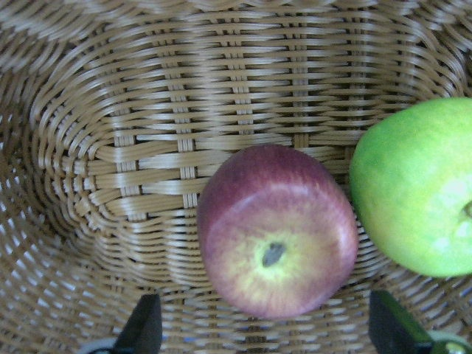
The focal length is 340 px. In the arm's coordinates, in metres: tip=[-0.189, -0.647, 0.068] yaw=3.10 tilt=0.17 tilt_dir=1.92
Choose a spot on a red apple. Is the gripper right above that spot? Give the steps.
Red apple: at (277, 230)
Where the gripper would land: (262, 300)
Offset right in the picture ≈ 0.004 m
Offset up in the picture ≈ 0.040 m
Picture right, in the arm's axes = (cos(yaw), sin(yaw)) = (cos(3.10), sin(3.10)) = (-0.999, 0.042)
Picture up, in the arm's axes = (-sin(yaw), cos(yaw)) = (-0.042, -0.999)
Move = offset right × picture right + offset up × picture up = 0.004 × (-0.999, 0.042) + 0.040 × (-0.042, -0.999) = (-0.006, -0.040) m
Target = tip + move = (-0.189, -0.647) + (-0.006, -0.040) = (-0.195, -0.687) m
Distance to move = √((-0.006)² + (-0.040)²) = 0.040 m
Lined up (within 0.02 m)? 0.040 ≥ 0.02, so no
